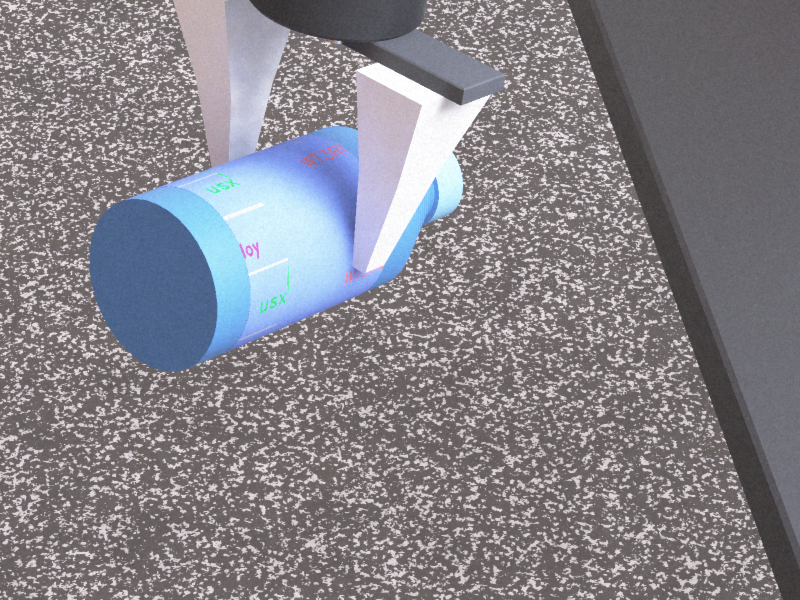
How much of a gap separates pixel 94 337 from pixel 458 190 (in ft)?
5.295

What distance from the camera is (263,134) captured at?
2.854m

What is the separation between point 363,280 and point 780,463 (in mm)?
166

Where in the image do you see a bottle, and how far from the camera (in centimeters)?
(243, 249), 90.9 centimeters

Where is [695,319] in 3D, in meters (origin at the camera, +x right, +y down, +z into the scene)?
(0.112, 0.007, 1.099)

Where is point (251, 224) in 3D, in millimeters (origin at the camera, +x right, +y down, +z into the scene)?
(-47, -24, 915)

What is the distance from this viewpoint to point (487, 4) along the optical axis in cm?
305.7

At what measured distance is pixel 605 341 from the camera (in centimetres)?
260.0

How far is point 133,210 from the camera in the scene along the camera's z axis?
0.913 meters

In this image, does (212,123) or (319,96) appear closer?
(212,123)

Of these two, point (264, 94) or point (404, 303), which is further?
point (404, 303)

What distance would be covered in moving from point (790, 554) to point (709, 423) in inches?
60.42

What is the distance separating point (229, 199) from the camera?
0.917 metres

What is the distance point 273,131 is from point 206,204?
6.407ft

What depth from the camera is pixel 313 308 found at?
94.7 cm

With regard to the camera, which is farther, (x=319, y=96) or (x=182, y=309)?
(x=319, y=96)

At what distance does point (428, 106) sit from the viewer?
891 mm

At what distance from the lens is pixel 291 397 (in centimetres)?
252.8
